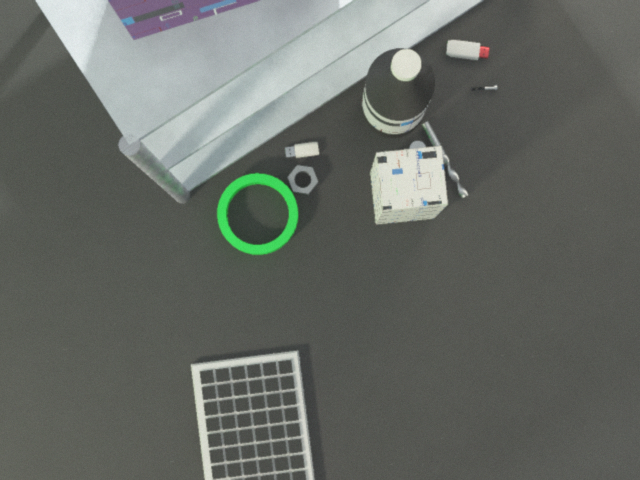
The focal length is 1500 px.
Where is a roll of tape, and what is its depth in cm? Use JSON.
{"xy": [238, 187], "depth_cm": 180.7}
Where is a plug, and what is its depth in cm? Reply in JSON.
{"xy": [466, 50], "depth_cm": 183.0}
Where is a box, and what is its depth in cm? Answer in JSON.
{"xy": [408, 185], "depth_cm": 162.0}
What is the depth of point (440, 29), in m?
1.842
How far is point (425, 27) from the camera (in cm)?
182.9
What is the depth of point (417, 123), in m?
1.786
